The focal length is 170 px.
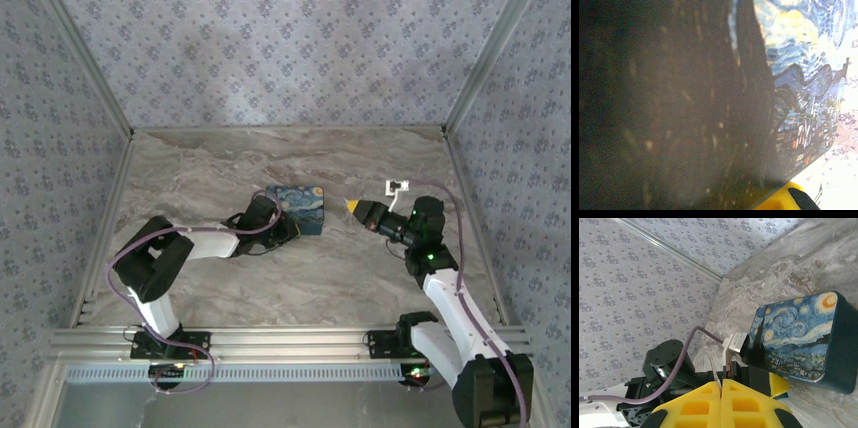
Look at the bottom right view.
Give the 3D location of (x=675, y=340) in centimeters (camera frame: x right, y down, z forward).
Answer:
(-7.3, 3.0, 29.2)

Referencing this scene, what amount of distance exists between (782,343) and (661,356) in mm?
192

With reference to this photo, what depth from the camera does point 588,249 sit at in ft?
2.357

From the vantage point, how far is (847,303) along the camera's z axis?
232 mm

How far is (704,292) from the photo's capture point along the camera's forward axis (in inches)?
37.07

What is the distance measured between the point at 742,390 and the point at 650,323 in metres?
0.793

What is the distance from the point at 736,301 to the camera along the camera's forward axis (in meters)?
0.663

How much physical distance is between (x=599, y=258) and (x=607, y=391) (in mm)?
654

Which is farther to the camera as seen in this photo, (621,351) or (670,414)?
(621,351)

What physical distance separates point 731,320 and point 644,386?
0.388 m

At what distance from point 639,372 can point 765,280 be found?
2.115 feet

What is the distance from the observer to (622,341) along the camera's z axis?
2.433 feet

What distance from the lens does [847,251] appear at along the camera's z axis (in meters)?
0.332

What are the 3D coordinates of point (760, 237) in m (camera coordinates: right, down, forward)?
(0.152, -0.313, 0.634)

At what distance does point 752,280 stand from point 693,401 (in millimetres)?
594

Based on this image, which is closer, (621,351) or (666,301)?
(621,351)

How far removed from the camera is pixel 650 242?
0.835 metres

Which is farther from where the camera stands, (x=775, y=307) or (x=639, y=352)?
(x=639, y=352)

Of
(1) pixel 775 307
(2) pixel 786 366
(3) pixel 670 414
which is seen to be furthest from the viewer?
(1) pixel 775 307

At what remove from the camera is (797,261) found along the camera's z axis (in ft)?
1.471

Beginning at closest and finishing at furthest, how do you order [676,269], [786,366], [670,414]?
1. [670,414]
2. [786,366]
3. [676,269]

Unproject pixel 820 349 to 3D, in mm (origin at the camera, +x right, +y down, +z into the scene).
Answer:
(130, 34, 220)

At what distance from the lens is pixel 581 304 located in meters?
0.688
